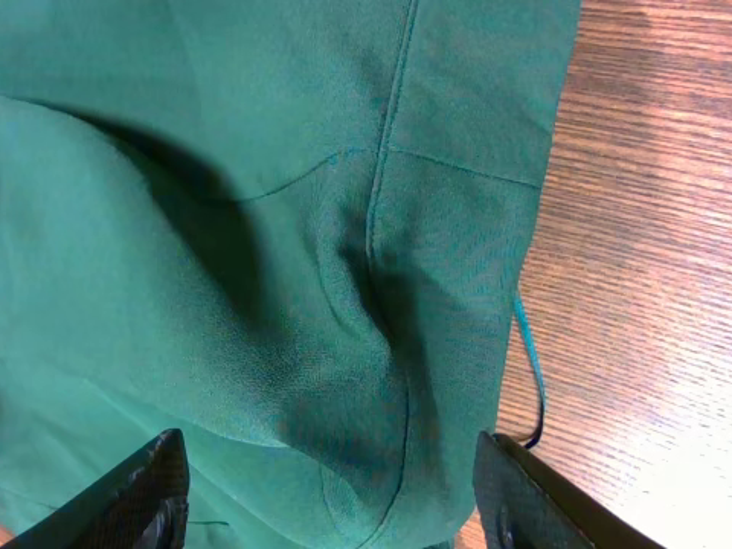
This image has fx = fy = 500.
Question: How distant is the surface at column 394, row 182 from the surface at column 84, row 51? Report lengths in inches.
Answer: 5.8

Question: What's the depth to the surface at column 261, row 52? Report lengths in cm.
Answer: 17.3

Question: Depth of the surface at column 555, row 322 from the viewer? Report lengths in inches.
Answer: 7.0

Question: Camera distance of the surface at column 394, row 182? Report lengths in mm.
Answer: 160

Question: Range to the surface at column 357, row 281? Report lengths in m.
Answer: 0.170

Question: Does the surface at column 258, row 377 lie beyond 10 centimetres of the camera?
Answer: Yep

